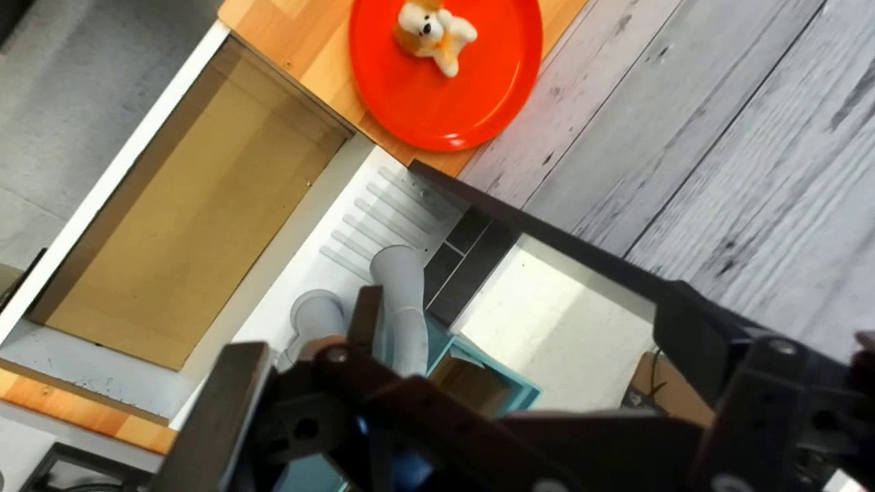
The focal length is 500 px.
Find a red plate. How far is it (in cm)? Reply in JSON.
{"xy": [445, 113], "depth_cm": 45.8}
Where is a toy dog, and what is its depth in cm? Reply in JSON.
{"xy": [433, 35], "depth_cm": 40.2}
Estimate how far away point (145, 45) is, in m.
0.808
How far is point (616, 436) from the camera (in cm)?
9.2
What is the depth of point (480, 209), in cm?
35.1
